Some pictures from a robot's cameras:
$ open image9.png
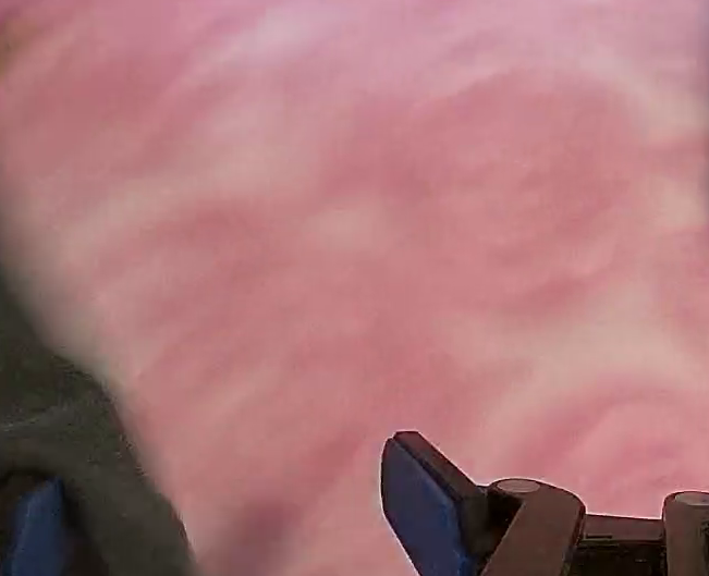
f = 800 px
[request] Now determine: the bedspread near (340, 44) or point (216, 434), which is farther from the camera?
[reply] The bedspread near (340, 44), by depth.
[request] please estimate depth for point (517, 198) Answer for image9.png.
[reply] The camera is 23.7 centimeters from point (517, 198).
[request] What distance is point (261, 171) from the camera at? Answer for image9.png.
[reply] Maybe 21.2 centimeters.
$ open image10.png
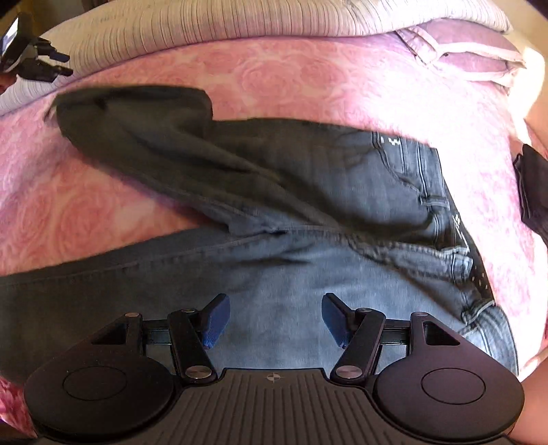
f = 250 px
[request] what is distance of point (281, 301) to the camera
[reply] 25.0 centimeters or so.
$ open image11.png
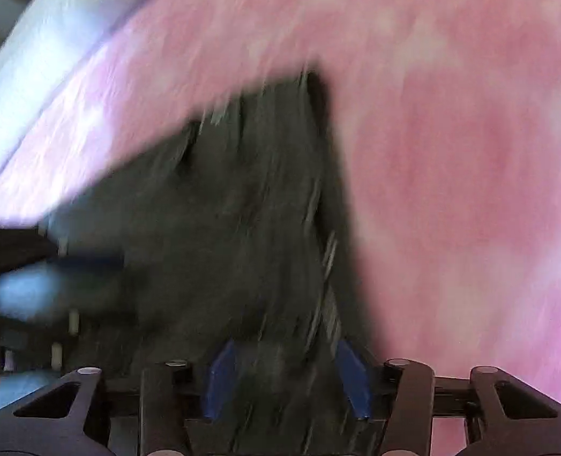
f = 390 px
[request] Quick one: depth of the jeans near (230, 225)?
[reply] I'd say 28.5 centimeters.
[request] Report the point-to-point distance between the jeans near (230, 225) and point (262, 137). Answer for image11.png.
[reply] My estimate is 7.0 centimeters.
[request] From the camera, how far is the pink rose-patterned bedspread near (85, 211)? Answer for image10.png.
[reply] 30.0 centimeters from the camera.
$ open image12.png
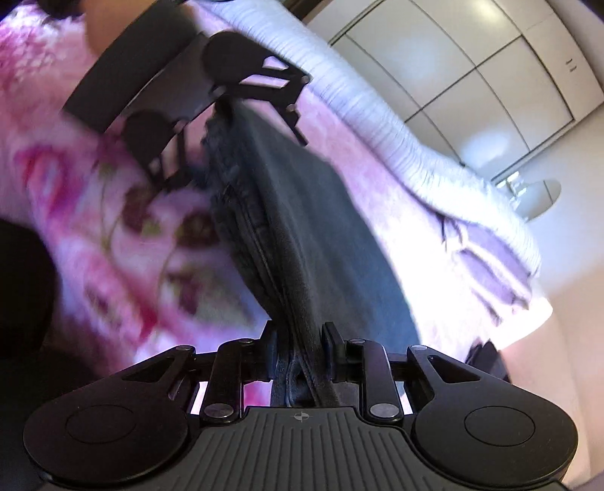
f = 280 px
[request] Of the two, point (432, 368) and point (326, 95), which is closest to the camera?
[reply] Point (432, 368), by the look of it.
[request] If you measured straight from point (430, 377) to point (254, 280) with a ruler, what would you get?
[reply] About 9.1 centimeters, straight-line.
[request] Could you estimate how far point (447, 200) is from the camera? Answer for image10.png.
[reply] It's 30.1 centimeters away.
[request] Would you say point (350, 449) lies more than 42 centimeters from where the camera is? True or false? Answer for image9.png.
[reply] False
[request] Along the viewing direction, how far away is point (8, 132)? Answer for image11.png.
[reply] Estimated at 70.2 centimeters.
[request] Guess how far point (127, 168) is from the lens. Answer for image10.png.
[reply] It's roughly 31.5 centimeters from the lens.
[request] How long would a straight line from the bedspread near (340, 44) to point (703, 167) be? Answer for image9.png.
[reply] Estimated: 13.9 centimeters.
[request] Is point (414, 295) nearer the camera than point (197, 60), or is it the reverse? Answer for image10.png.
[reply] Point (414, 295), I think.
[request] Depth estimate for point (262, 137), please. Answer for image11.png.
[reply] It's about 29.5 centimeters away.
